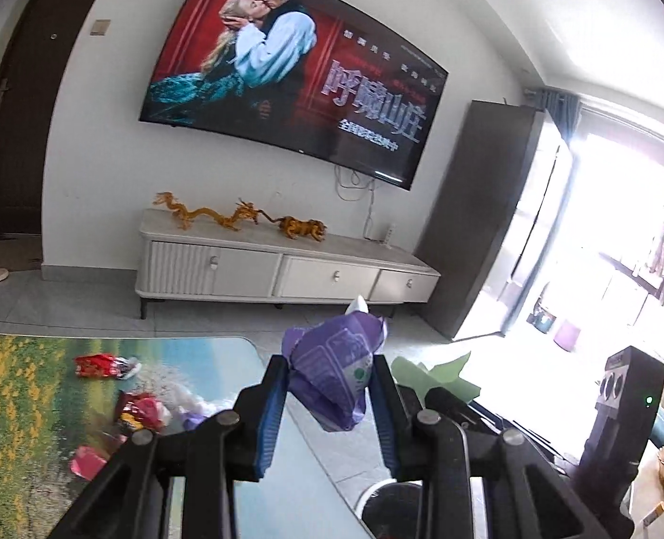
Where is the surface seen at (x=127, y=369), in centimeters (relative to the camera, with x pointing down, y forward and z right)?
(14.4, 33.4, -30.3)

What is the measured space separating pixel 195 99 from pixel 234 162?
36.3cm

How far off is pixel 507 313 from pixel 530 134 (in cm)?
154.6

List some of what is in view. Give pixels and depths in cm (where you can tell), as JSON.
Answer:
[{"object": "green paper", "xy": [432, 372]}, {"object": "red crumpled packet", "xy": [143, 410], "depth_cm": 27.6}, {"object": "dark round trash bin", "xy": [390, 512], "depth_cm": 53.0}, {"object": "crumpled purple plastic bag", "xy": [335, 370], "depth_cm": 10.2}, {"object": "white TV cabinet", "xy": [285, 270], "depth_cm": 135.3}, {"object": "red snack wrapper", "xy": [102, 365], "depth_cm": 30.1}]

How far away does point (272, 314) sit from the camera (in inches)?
59.27

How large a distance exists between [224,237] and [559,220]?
8.696ft

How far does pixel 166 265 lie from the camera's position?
40.95 inches

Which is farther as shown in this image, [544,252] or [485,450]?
[544,252]

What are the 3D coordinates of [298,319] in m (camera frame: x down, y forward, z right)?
(0.268, 1.561, -0.179)

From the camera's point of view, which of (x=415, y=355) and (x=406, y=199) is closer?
(x=415, y=355)

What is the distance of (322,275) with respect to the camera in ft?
4.857

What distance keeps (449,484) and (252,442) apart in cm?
5.0

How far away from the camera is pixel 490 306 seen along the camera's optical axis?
6.403ft

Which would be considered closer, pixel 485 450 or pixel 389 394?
pixel 485 450

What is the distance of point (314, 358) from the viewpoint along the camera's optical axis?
104 millimetres

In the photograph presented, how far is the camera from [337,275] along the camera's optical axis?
152.4cm

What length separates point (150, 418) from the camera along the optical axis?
274mm

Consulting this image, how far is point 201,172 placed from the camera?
1.189m
